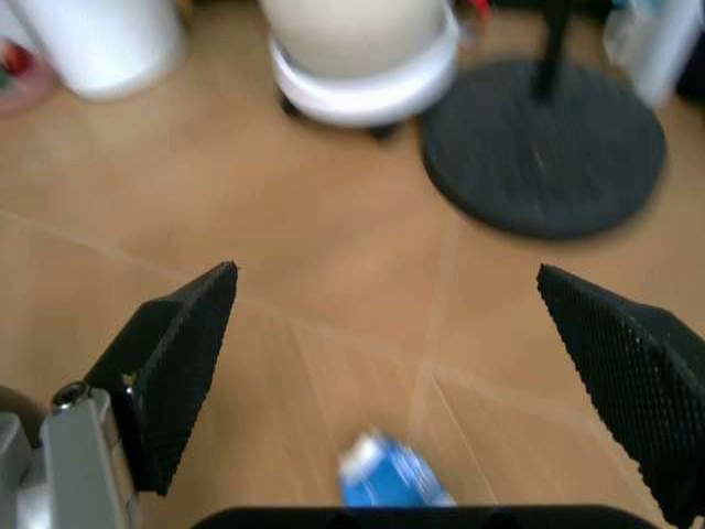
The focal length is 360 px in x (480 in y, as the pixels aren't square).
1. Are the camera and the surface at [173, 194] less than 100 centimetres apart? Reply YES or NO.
YES
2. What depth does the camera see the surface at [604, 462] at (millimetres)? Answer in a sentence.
The surface at [604, 462] is at a depth of 407 millimetres.
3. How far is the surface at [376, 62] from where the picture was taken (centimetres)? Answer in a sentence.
The range from the camera to the surface at [376, 62] is 65.0 centimetres.
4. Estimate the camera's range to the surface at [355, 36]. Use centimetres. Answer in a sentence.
Measured from the camera, the surface at [355, 36] is 61.0 centimetres away.
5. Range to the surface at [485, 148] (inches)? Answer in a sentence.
Along the camera's viewing axis, the surface at [485, 148] is 24.9 inches out.
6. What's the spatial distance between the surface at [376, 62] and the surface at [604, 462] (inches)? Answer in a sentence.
The segment joining the surface at [376, 62] and the surface at [604, 462] has a length of 22.4 inches.
